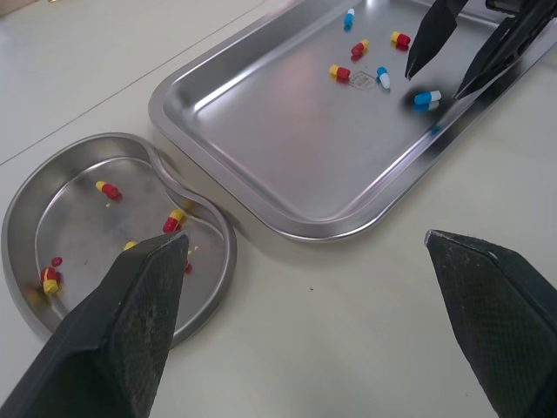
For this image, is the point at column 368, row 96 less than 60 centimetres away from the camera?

Yes

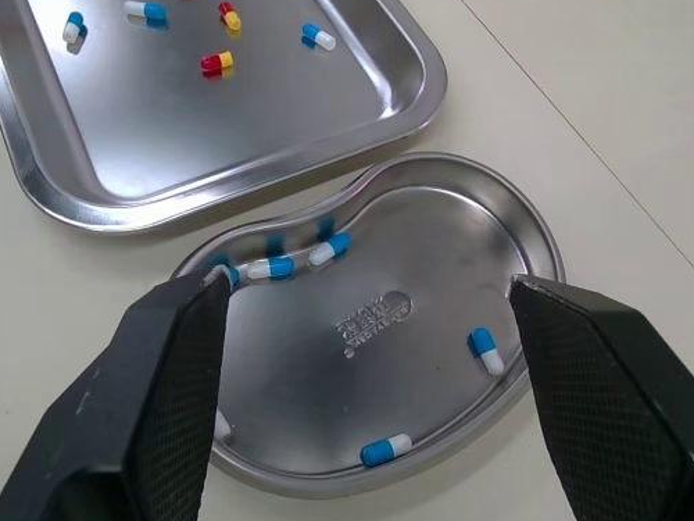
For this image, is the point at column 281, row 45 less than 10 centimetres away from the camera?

No

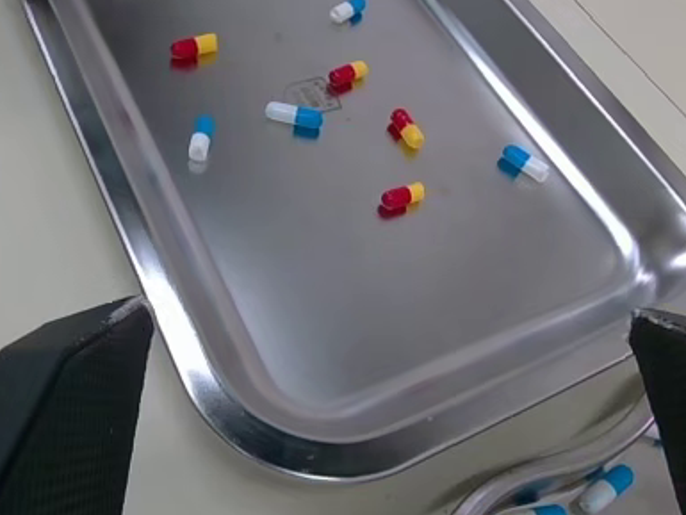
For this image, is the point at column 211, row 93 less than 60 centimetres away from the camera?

Yes

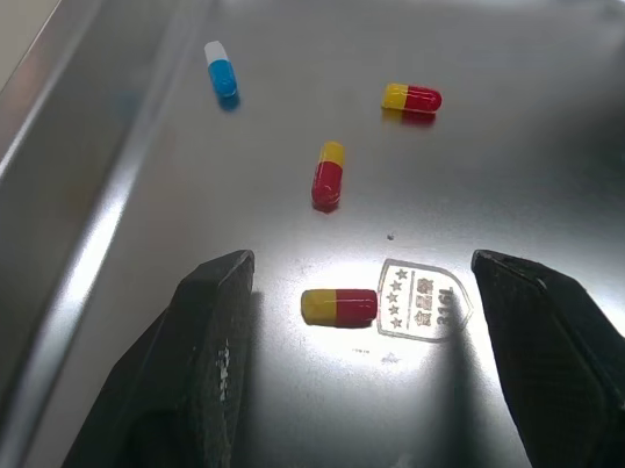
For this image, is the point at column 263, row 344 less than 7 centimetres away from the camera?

No

